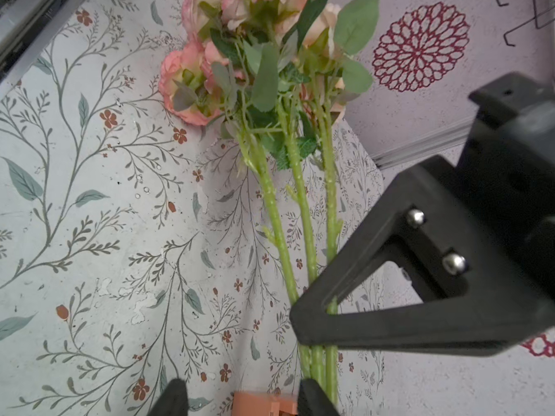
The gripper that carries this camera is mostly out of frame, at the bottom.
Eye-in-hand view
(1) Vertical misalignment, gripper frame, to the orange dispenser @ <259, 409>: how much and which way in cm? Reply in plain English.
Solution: In the gripper's frame, the orange dispenser @ <259, 409>'s up/down displacement from the approach line is 18.4 cm down.
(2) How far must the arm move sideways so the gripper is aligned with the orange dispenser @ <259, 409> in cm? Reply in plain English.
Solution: The sideways correction needed to align the end effector with the orange dispenser @ <259, 409> is 1.4 cm to the right.
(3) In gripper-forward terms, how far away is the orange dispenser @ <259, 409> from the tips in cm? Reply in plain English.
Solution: Only counting the approach direction, the orange dispenser @ <259, 409> is forward of the fingertip plane by 11.7 cm.
